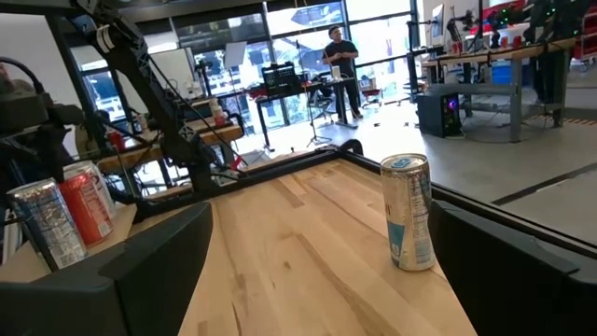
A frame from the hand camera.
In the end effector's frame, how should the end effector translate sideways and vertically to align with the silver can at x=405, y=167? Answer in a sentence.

It's 104 mm to the right and 57 mm down in the gripper's frame.

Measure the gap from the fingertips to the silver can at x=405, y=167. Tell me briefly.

It measures 241 mm.

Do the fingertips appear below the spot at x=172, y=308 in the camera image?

No.

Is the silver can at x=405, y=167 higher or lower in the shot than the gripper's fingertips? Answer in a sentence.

The silver can at x=405, y=167 is higher in the shot.

